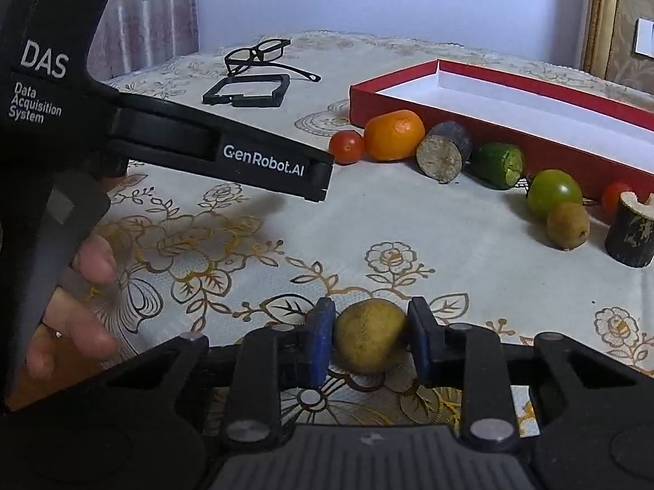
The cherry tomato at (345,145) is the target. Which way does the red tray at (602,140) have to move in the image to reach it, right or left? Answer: Left.
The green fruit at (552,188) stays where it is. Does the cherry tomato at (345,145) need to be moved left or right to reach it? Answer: Right.
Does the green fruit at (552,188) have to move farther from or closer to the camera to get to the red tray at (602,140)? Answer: Farther.
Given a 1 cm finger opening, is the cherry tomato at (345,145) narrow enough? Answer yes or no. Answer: No.
